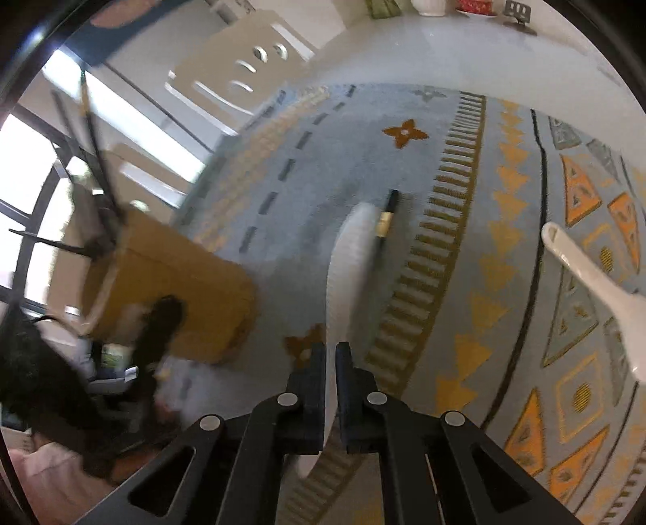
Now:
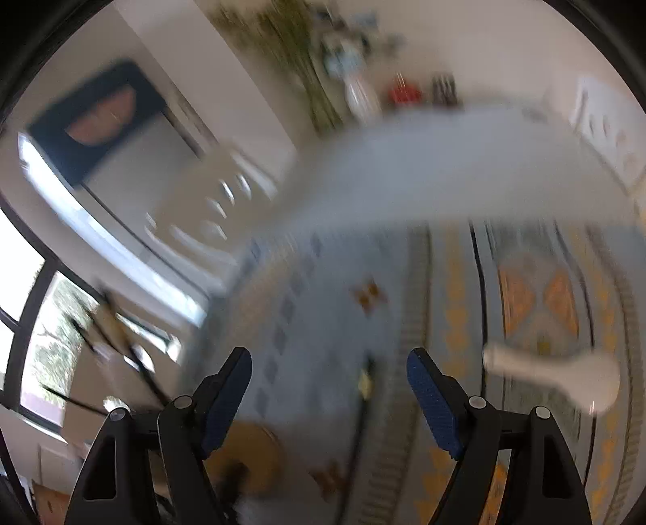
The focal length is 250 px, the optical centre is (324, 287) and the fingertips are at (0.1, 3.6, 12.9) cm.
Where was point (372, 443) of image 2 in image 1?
[383, 290]
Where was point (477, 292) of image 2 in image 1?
[537, 163]
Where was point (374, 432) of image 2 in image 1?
[388, 278]
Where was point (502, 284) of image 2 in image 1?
[566, 169]
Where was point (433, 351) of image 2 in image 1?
[479, 202]
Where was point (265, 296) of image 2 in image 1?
[281, 130]
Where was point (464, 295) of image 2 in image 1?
[522, 160]
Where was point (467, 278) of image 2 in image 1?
[526, 147]
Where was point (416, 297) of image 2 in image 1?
[463, 144]
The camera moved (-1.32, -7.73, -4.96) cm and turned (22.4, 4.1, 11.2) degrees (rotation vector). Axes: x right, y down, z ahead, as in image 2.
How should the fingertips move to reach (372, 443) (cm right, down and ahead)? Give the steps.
Same point in image 1: (383, 290)
Lens distortion: too large to triangulate
Depth by eye ≈ 19.1 cm
Right of the camera ≈ 4.3 cm
Down from the camera ≈ 14.2 cm
From the fingertips = (right, down, depth) - fingertips = (4.3, 14.2, 19.1) - (0.1, 3.6, 12.9) = (4.2, 10.6, 6.2) cm
Between the fingers? no
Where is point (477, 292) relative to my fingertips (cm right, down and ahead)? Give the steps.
Same point in image 1: (537, 163)
Lens distortion: too large to triangulate
Depth by eye ≈ 22.1 cm
Right of the camera ≈ 15.7 cm
Down from the camera ≈ 0.5 cm
From the fingertips = (right, down, depth) - fingertips = (15.7, 0.5, 22.1) - (0.1, 3.6, 12.9) = (15.6, -3.1, 9.2) cm
Between the fingers? no
